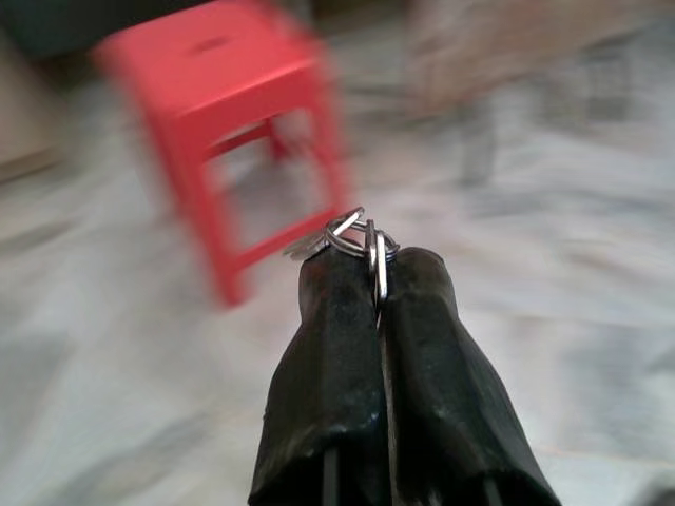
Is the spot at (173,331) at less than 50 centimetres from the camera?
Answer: nope
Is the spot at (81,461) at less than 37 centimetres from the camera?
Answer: nope
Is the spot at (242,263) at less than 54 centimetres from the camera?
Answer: nope
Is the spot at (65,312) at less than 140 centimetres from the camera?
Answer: yep
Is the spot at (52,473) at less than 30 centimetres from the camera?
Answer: nope
